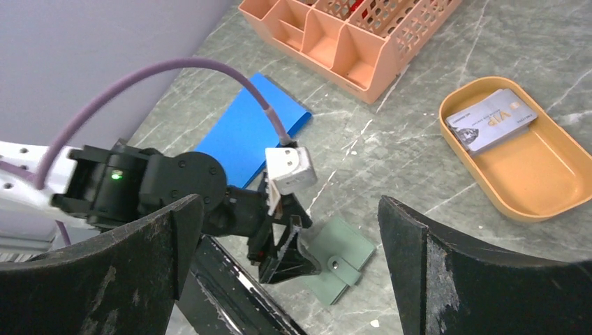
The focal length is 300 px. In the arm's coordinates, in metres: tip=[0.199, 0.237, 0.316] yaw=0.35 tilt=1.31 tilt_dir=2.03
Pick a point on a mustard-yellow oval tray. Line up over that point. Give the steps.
Mustard-yellow oval tray: pixel (531, 174)
Spot straight below the gripper: (386, 265)
Offset right in the picture ≈ 0.190 m
Offset up in the picture ≈ 0.101 m
Picture right, in the arm's axes = (cos(yaw), sin(yaw)) = (cos(0.35), sin(0.35)) = (0.939, 0.343)
Picture up, in the arm's axes = (-sin(yaw), cos(yaw)) = (-0.343, 0.939)
Move = offset right × picture right + offset up × picture up = 0.190 × (0.939, 0.343) + 0.101 × (-0.343, 0.939) = (0.144, 0.160) m
Goal = tip + move = (0.199, 0.237) + (0.144, 0.160) = (0.343, 0.397) m
Distance to move = √(0.144² + 0.160²) = 0.215 m
Lined up already (within 0.02 m)? 0.215 ≥ 0.02, so no
